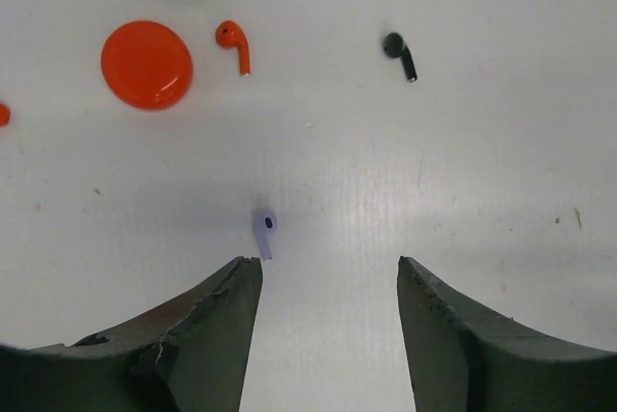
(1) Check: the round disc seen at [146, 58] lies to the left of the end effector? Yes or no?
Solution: Yes.
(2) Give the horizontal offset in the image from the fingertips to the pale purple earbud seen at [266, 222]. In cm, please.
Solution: Left 3.9 cm.
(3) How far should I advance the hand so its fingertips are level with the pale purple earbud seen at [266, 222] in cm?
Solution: 7.7 cm.
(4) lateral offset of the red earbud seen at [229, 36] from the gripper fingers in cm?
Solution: Left 5.9 cm.
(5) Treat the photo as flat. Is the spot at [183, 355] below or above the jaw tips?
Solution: Below.
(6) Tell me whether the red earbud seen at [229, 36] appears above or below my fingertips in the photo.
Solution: Above.
